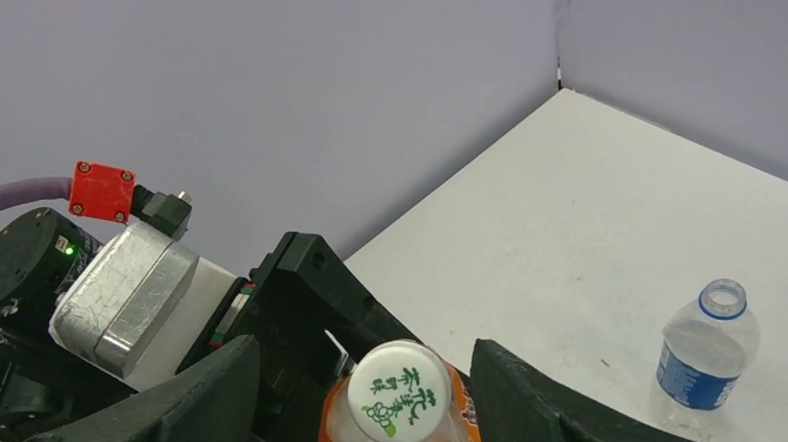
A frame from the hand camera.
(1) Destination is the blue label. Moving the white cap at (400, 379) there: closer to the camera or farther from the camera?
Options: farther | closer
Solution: farther
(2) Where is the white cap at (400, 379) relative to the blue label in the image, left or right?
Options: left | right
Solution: left
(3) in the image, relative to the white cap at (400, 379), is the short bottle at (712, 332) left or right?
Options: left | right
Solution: right
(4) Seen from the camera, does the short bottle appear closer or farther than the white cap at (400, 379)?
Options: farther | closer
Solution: farther
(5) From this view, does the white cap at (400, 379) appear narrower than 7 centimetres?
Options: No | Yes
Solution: Yes
